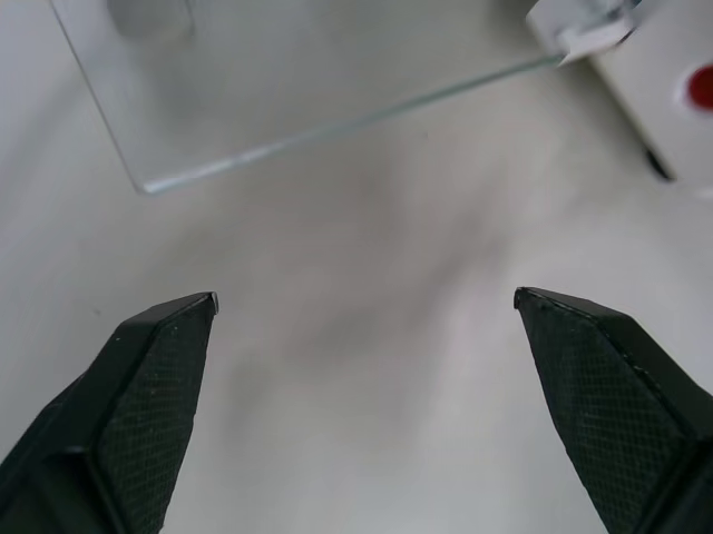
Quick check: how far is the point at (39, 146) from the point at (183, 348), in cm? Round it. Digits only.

10

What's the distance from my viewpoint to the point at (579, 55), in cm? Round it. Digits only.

14

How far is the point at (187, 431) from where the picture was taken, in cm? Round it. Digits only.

8

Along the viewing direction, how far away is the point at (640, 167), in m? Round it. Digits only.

0.16

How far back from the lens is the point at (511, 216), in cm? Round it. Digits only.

15

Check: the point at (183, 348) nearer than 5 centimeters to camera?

no

